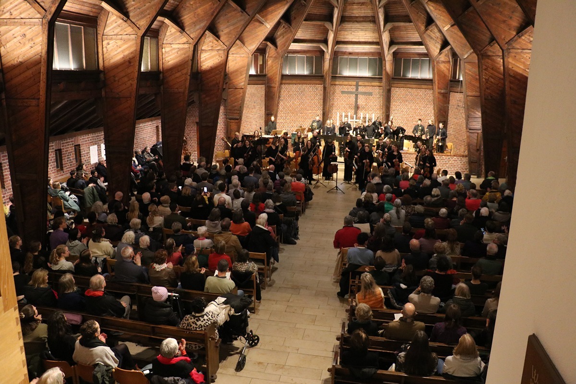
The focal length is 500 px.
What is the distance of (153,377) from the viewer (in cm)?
500

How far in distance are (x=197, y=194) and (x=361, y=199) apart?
3.52 meters

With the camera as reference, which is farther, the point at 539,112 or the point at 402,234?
the point at 402,234

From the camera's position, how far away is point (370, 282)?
675 cm

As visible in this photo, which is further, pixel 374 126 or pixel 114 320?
pixel 374 126

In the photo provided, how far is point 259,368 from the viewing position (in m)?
6.61

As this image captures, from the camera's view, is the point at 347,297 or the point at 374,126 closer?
the point at 347,297

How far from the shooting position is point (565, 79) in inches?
77.9

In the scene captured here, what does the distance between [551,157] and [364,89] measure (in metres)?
24.4

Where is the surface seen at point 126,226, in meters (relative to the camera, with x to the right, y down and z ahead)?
(-3.06, 0.65, 9.59)

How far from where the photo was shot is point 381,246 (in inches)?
316

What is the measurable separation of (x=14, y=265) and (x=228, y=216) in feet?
13.7

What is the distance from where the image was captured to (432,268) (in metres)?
7.71

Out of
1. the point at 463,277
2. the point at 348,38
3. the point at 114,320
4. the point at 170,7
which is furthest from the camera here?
the point at 348,38

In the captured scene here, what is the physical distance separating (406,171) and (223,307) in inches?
329

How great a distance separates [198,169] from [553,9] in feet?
40.7

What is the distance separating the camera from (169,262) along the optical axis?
25.3 feet

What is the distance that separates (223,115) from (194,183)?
9.23 meters

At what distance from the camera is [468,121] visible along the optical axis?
18578 millimetres

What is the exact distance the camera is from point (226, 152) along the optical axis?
20.0 metres

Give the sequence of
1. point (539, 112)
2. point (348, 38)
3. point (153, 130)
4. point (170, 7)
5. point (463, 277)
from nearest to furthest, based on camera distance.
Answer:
point (539, 112) < point (463, 277) < point (170, 7) < point (153, 130) < point (348, 38)

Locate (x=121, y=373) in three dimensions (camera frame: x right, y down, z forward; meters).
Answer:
(-1.69, 1.83, 5.09)

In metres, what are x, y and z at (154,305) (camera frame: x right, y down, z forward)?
(-1.62, 1.38, 6.13)
